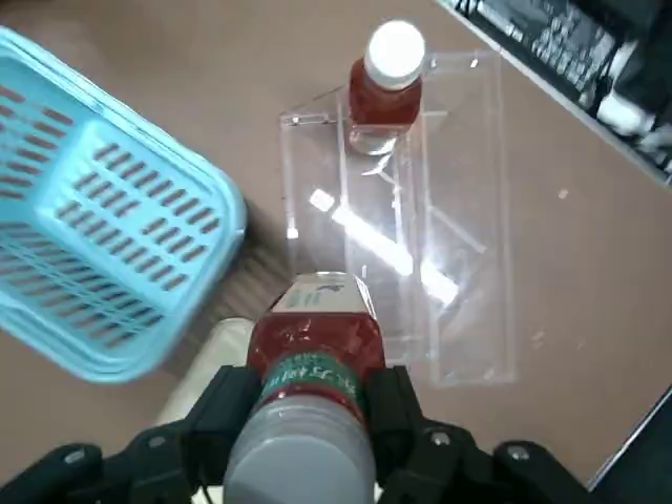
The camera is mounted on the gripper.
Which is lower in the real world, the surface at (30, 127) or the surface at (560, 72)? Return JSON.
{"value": "surface at (560, 72)"}
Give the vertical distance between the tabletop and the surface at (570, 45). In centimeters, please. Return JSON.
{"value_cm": 1.9}
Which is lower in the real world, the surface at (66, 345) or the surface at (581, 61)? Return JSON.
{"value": "surface at (581, 61)"}
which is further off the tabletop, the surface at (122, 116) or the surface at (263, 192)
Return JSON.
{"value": "surface at (122, 116)"}
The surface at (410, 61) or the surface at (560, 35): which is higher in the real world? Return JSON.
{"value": "surface at (410, 61)"}
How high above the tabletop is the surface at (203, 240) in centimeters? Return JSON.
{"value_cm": 0.0}
